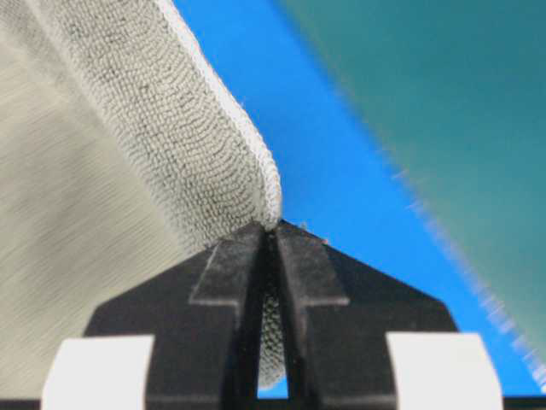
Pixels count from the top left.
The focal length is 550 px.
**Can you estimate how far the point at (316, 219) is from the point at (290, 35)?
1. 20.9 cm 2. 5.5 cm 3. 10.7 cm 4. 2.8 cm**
3

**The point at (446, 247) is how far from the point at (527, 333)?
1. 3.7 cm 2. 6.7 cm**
2

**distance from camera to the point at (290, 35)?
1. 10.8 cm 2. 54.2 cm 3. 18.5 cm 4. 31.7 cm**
4

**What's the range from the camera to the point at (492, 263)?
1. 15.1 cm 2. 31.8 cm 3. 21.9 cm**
2

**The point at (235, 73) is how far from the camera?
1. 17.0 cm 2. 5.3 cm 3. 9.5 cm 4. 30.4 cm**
4

